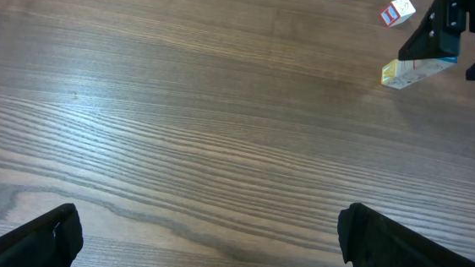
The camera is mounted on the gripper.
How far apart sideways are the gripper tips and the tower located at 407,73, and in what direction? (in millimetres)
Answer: Probably 268 mm right.
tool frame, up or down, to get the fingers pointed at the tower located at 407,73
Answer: You'd move down.
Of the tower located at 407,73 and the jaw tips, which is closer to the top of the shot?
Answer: The tower located at 407,73 is nearer the top of the shot than the jaw tips.
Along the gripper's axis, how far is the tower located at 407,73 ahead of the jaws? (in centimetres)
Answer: Roughly 29.7 cm.
